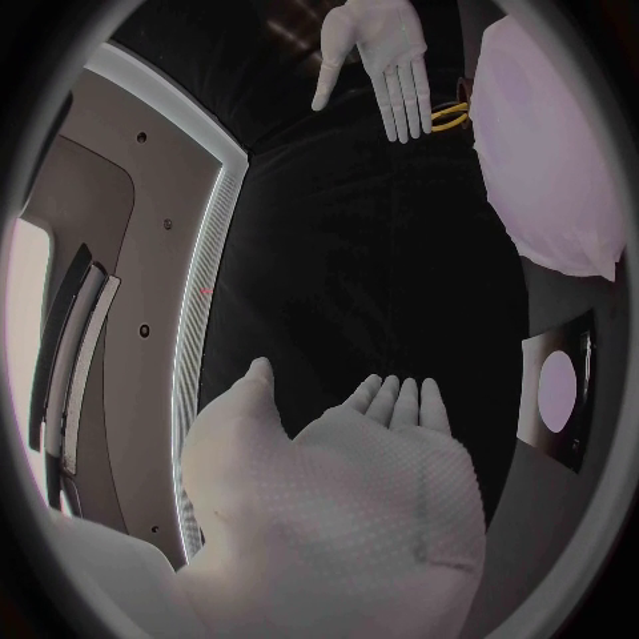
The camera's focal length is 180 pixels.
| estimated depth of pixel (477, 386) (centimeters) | 36.7 |
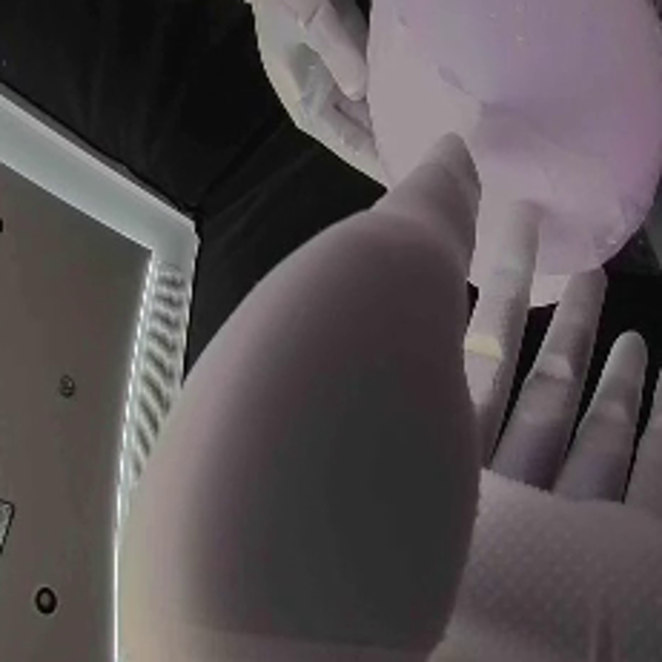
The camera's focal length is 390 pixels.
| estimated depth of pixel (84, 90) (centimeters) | 113.7 |
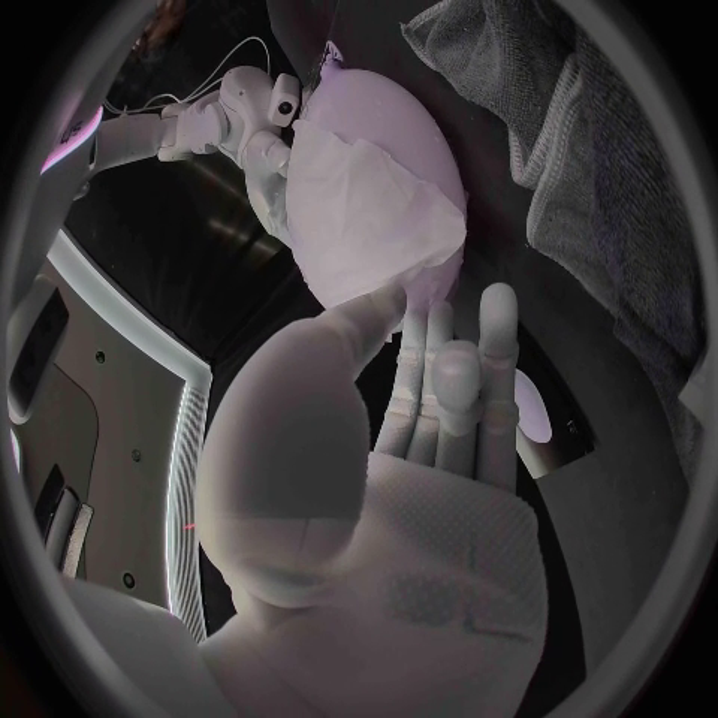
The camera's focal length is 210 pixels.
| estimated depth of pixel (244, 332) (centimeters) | 119.9 |
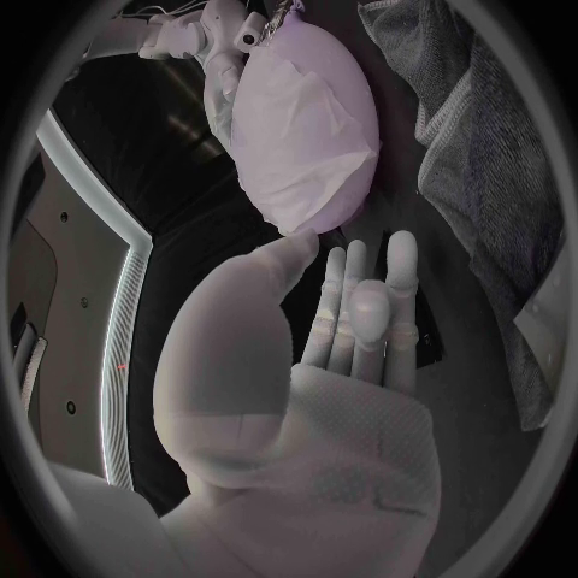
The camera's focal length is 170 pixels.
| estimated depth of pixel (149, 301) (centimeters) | 88.1 |
